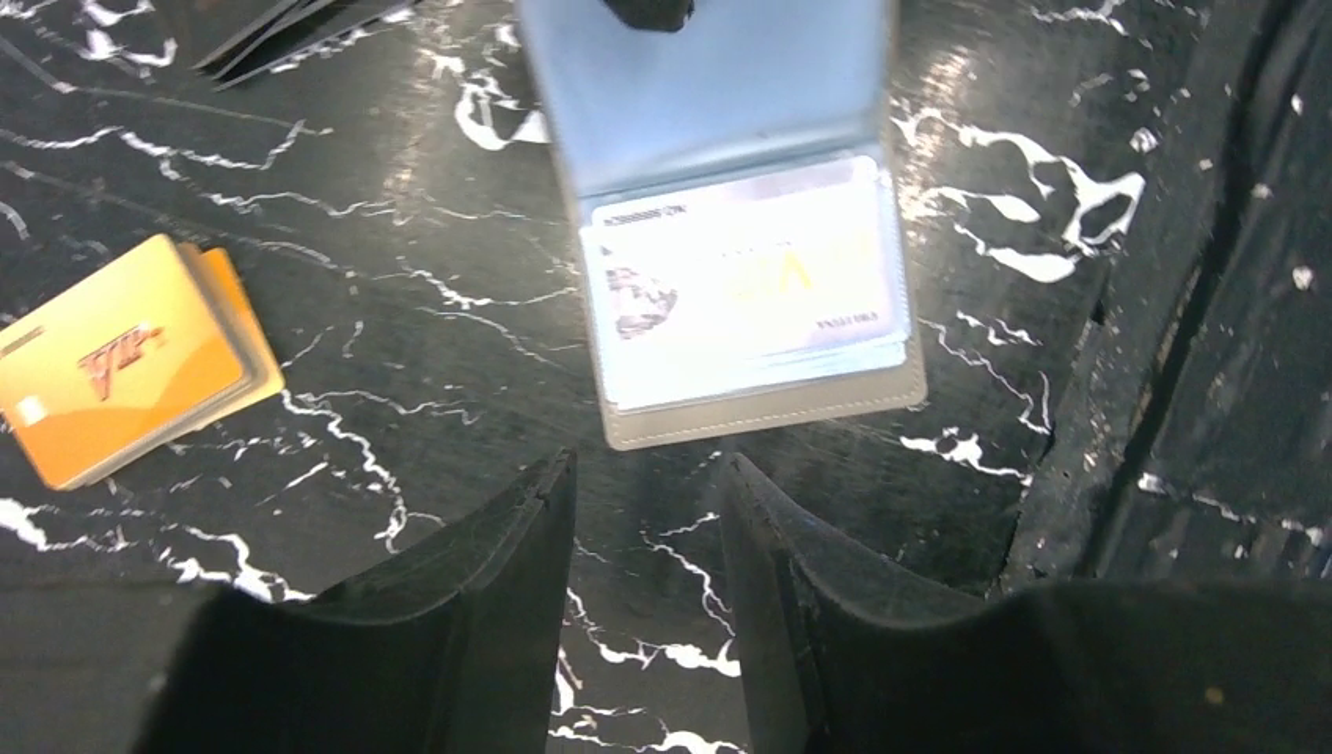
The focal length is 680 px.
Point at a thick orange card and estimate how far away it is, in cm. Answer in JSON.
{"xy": [123, 354], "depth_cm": 22.6}
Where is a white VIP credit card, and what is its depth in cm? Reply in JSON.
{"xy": [746, 270], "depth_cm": 21.0}
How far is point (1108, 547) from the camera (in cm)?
22.8
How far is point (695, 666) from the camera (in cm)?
23.9
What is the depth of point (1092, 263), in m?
0.213
